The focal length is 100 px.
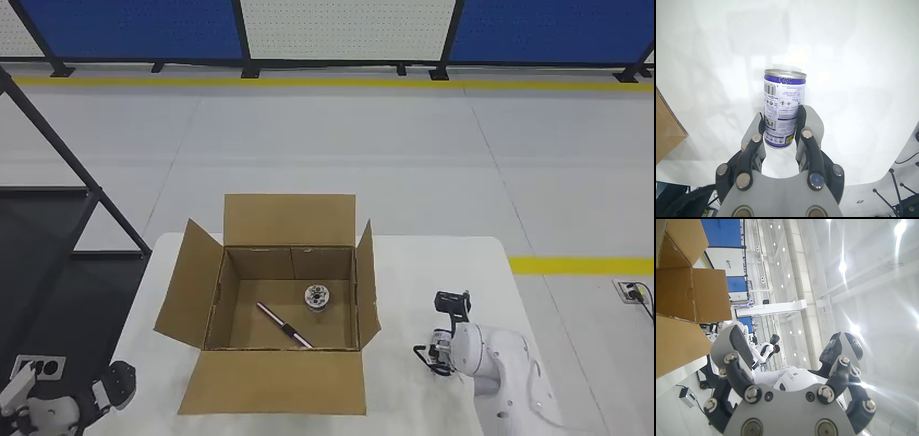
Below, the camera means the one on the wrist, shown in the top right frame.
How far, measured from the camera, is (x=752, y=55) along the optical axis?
4.70 inches

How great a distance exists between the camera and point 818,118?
9.8 cm

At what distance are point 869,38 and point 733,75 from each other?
17.4cm

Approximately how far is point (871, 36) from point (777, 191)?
173 millimetres

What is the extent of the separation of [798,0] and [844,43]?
68mm

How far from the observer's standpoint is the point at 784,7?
96mm

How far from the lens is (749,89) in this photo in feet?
0.46

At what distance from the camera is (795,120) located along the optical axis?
0.11 meters

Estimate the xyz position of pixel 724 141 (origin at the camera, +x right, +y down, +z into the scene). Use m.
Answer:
(-0.117, 0.065, 0.192)

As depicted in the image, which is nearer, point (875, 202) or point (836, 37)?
point (836, 37)

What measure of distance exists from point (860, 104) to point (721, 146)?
0.26 m

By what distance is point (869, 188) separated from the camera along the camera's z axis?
1252 mm

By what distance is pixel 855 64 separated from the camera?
0.391ft

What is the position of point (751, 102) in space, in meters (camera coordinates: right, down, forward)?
(-0.051, -0.007, 0.150)

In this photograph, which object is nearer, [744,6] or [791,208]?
[791,208]

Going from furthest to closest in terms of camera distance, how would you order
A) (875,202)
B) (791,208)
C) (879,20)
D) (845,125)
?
(875,202) > (845,125) > (879,20) > (791,208)

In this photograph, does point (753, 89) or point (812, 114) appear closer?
point (812, 114)

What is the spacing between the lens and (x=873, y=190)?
1246 mm

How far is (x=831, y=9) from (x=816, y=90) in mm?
91

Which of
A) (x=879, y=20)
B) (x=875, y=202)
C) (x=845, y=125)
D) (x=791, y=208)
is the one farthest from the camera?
(x=875, y=202)

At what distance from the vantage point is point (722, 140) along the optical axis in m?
0.19

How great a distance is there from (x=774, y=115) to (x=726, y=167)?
5.6 centimetres

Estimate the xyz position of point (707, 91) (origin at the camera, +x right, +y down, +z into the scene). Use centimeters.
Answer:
(-11.5, -2.5, 14.3)
